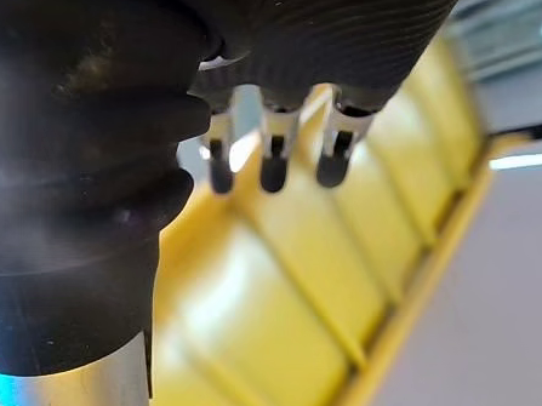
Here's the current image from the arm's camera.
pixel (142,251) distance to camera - 2.3 inches
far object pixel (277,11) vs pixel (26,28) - Pixel (277,11)
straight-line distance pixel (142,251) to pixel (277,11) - 1.8 inches
